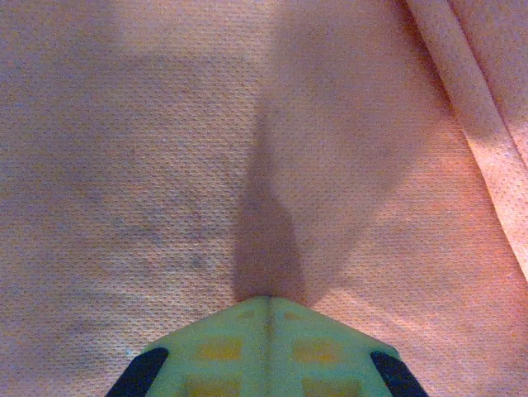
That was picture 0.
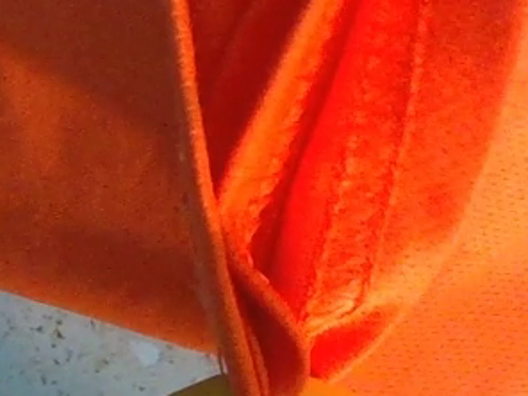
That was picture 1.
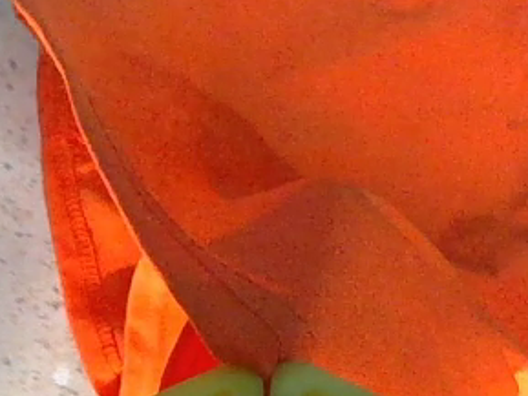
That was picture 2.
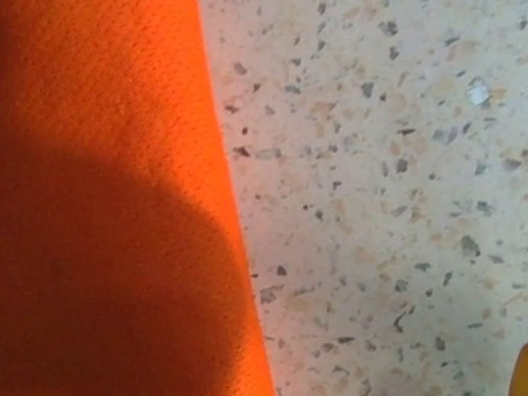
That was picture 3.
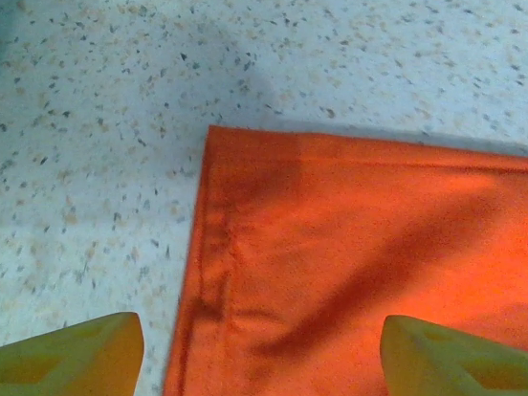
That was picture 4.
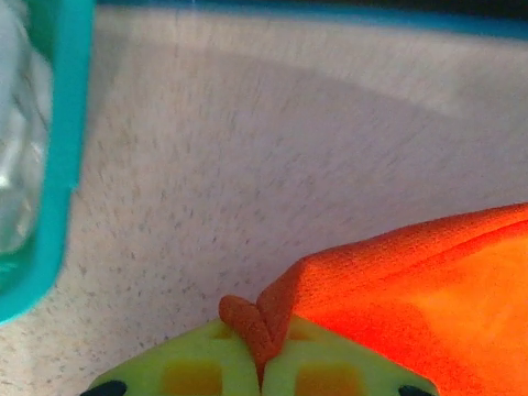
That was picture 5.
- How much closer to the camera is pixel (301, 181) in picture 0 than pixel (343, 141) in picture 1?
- 0.029 meters
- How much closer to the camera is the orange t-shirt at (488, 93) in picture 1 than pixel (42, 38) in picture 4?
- 0.023 meters
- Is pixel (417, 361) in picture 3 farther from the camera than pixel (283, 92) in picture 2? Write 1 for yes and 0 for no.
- 0
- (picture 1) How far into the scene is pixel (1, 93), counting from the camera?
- 0.217 meters
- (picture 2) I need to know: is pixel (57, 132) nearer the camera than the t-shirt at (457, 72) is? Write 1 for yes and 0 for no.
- 1
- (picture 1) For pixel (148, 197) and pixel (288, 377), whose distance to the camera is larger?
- pixel (148, 197)
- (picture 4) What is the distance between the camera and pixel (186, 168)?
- 0.151 meters
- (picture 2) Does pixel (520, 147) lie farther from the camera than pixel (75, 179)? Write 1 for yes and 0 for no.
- 1
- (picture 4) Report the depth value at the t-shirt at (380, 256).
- 0.153 meters
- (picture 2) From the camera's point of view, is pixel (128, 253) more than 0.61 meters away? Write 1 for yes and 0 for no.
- 0
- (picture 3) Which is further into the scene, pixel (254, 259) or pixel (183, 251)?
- pixel (254, 259)
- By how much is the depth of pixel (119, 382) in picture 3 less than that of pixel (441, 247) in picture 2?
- 0.262 meters
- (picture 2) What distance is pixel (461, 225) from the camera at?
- 0.382 meters
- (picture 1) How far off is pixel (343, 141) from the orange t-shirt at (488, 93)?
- 0.030 meters
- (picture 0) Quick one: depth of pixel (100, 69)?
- 0.083 meters
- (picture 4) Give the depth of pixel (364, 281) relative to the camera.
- 0.152 meters
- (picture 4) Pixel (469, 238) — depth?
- 0.156 meters
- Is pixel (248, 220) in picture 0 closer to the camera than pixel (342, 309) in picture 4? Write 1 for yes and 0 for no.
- 1
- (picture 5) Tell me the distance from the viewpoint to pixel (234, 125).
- 0.330 meters
